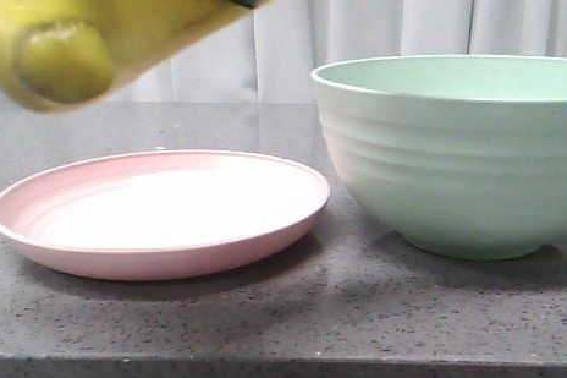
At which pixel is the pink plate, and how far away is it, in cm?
(80, 217), 40.0 cm
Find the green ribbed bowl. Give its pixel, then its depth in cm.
(464, 155), 26.7 cm
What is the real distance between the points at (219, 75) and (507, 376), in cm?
69.0
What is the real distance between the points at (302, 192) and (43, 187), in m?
0.171
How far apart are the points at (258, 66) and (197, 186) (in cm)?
42.5
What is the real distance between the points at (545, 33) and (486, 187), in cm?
64.9
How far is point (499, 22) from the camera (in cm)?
79.0
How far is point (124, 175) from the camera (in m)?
0.443
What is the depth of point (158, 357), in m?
0.253
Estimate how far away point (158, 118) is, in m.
0.854
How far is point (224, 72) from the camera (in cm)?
82.2
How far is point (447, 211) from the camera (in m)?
0.288
